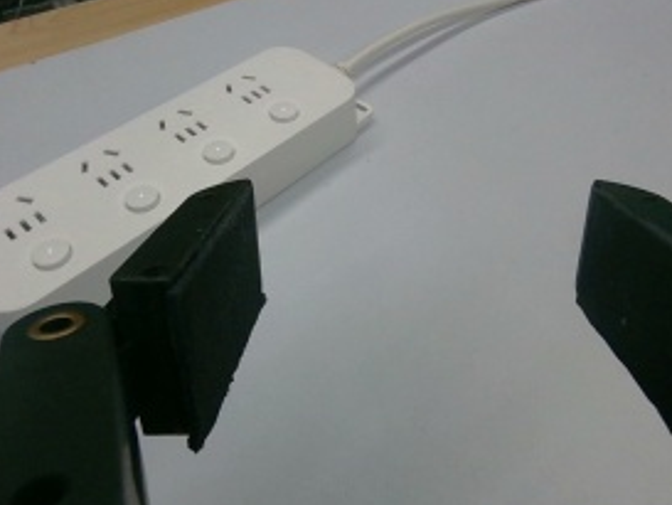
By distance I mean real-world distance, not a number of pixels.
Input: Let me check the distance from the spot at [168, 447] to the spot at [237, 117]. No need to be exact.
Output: 0.16 meters.
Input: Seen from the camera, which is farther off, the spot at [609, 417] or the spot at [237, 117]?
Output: The spot at [237, 117].
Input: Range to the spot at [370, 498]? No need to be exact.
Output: 0.19 meters.
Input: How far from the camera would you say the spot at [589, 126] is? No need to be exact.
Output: 0.32 meters.
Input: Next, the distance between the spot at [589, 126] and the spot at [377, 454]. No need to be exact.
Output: 0.24 meters.
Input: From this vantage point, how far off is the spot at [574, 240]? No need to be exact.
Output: 0.26 meters.
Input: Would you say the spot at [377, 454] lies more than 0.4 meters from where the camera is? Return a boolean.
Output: False
